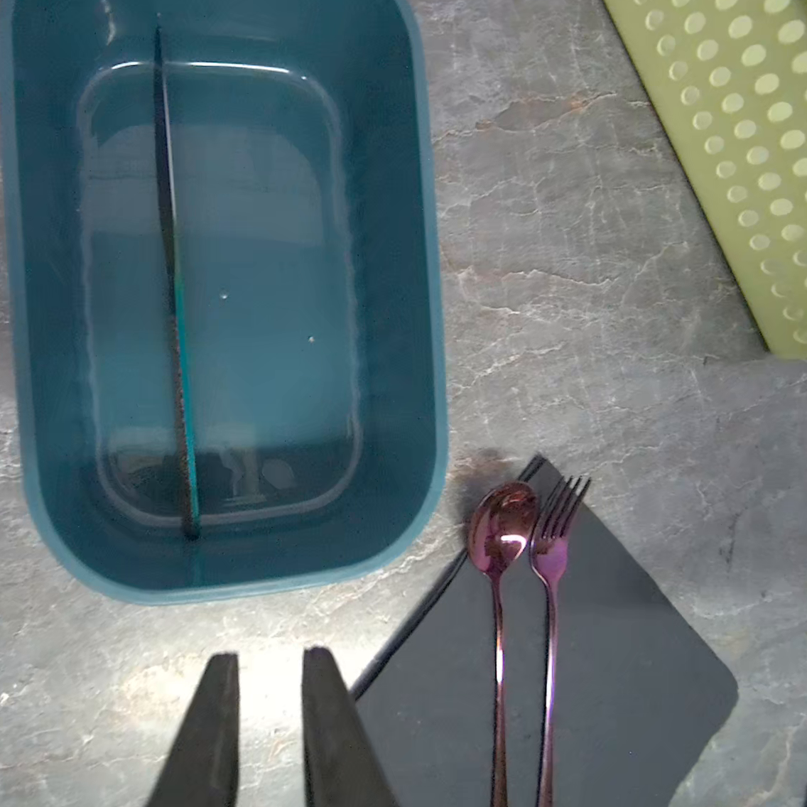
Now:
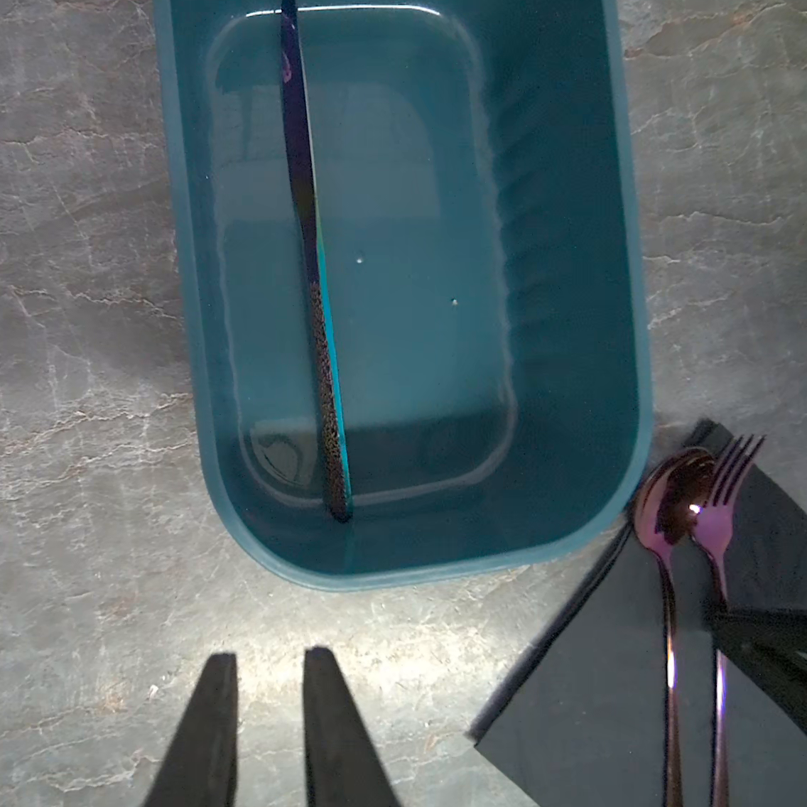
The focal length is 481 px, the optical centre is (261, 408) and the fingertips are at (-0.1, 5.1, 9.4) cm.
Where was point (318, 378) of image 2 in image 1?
[176, 404]
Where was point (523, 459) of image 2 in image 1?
[363, 482]
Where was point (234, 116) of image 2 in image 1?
[105, 157]
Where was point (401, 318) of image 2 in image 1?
[259, 352]
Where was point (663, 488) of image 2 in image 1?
[490, 515]
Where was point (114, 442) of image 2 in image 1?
out of view
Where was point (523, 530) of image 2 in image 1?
[359, 546]
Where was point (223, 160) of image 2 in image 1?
[94, 195]
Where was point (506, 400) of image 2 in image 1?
[353, 430]
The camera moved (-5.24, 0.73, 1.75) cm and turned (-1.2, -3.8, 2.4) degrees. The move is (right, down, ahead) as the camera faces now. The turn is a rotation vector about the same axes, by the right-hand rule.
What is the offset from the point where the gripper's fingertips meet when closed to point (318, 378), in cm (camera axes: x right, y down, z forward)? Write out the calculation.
Same point in image 1: (176, 404)
Lens distortion: small
Corrected for the turn = (176, 404) rotated by (1.2, 3.8, -2.4) degrees = (208, 397)
Disparity in x = 208 - 318 = -110 px
Pixels from centre = 208 - 261 = -53 px
Depth = (focal length · move right - pixels from centre · move ahead) / disparity = (481 · (-5.24) - (-53) · 1.75) / (-110) = (-2520.44 - (-92.75)) / (-110) = -2427.69 / (-110) = 22.1 cm
Right of the camera = (x - centre x) · depth / focal length = (318 - 261) · 22.1 / 481 = 2.6 cm
Down from the camera = (y - centre y) · depth / focal length = (378 - 408) · 22.1 / 481 = -1.4 cm
Offset = (right, down, depth) - fingertips = (2.6, -1.4, 22.1) - (-0.1, 5.1, 9.4) = (2.7, -6.5, 12.7) cm
Between the fingers? no
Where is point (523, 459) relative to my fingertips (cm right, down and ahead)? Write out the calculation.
Same point in image 1: (363, 482)
Lens distortion: small
Corrected for the turn = (363, 482) rotated by (1.2, 3.8, -2.4) degrees = (399, 468)
Disparity in x = 399 - 523 = -124 px
Pixels from centre = 399 - 261 = 138 px
Depth = (focal length · move right - pixels from centre · move ahead) / disparity = (481 · (-5.24) - 138 · 1.75) / (-124) = (-2520.44 - 241.5) / (-124) = -2761.94 / (-124) = 22.3 cm
Right of the camera ≈ 12.2 cm
Down from the camera ≈ 2.2 cm
Offset = (right, down, depth) - fingertips = (12.2, 2.2, 22.3) - (-0.1, 5.1, 9.4) = (12.3, -2.9, 12.9) cm
Between the fingers? no
